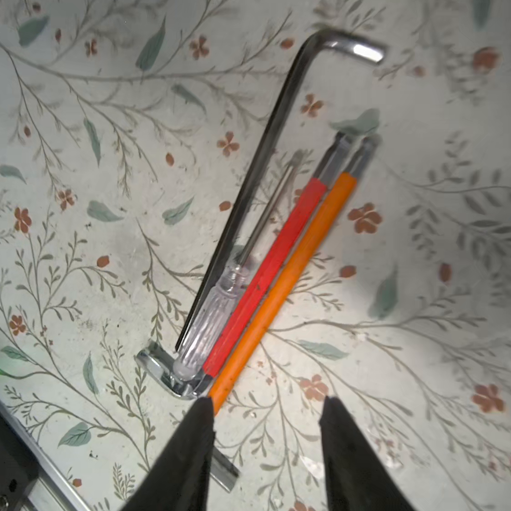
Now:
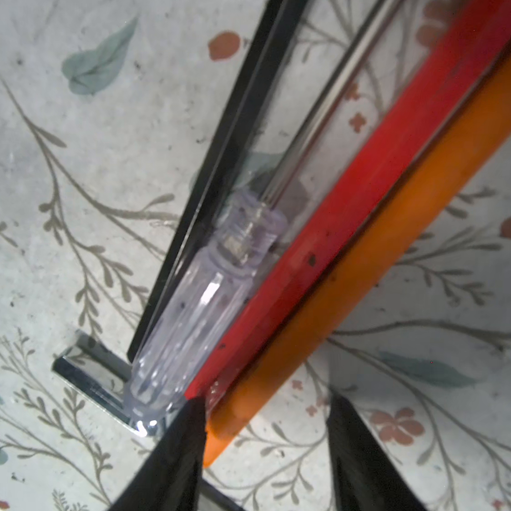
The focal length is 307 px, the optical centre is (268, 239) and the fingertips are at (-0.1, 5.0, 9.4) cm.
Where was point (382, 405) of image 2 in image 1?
[304, 374]
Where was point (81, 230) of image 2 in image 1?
[159, 283]
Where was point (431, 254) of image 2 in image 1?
[313, 286]
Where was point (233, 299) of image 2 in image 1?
[225, 310]
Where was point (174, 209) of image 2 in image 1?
[202, 271]
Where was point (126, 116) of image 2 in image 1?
[185, 232]
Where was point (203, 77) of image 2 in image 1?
[217, 217]
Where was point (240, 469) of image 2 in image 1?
[231, 430]
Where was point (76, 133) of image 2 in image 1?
[164, 240]
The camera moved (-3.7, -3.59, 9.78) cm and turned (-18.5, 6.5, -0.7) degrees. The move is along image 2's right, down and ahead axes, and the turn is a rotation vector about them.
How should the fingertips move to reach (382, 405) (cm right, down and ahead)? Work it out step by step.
Same point in image 1: (304, 374)
Lens distortion: small
Corrected for the turn = (304, 374) rotated by (18.5, -6.5, 0.7) degrees = (266, 267)
Shift in y = 267 − 405 = -138 px
Pixels from centre = 267 − 239 = 28 px
Depth = (focal length × move down − pixels from centre × move ahead) ÷ shift = (307 × (-3.59) − 28 × 9.78) ÷ (-138) = (-1102.13 − 273.84) ÷ (-138) = -1375.97 ÷ (-138) = 10.0 cm
Right of the camera ≈ 3.7 cm
Down from the camera ≈ 5.0 cm
Offset = (right, down, depth) − fingertips = (3.7, 5.0, 10.0) − (-0.1, 5.0, 9.4) = (3.8, 0.0, 0.6) cm
If I closed now, would that point be between the fingertips? maybe
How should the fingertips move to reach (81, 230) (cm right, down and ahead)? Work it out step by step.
Same point in image 1: (159, 283)
Lens distortion: small, but non-square pixels can throw off triangulation
Depth by eye ≈ 9.7 cm
Right of the camera = (x − centre x) × depth ÷ focal length = (81 − 268) × 9.7 ÷ 307 = -5.9 cm
Down from the camera = (y − centre y) × depth ÷ focal length = (230 − 239) × 9.7 ÷ 307 = -0.3 cm
Offset = (right, down, depth) − fingertips = (-5.9, -0.3, 9.7) − (-0.1, 5.0, 9.4) = (-5.8, -5.3, 0.3) cm
If I closed now, would that point be between the fingertips? no
